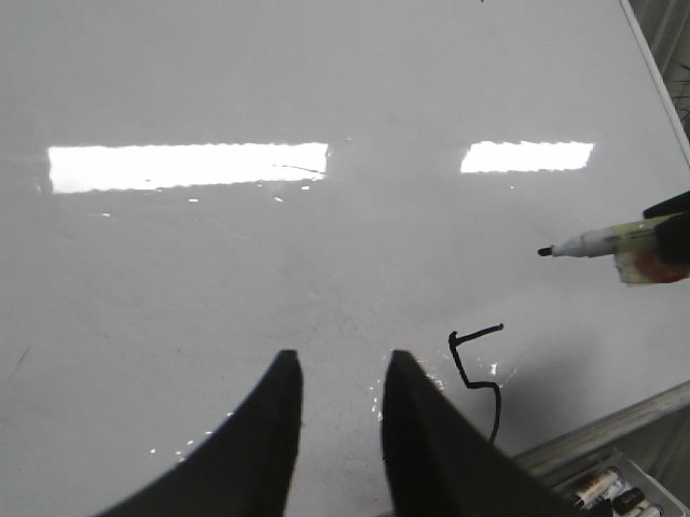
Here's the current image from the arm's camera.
- please estimate depth for the spot at pixel (16, 168)
[m] Just the number.
= 0.260
- please estimate depth for the spot at pixel (245, 72)
[m] Just the number.
= 0.345
- please estimate depth for the spot at pixel (9, 120)
[m] Just the number.
= 0.265
- please estimate depth for the spot at pixel (138, 171)
[m] Just the number.
= 0.292
- please estimate depth for the spot at pixel (246, 43)
[m] Just the number.
= 0.352
- please estimate depth for the spot at pixel (620, 237)
[m] Just the number.
= 0.284
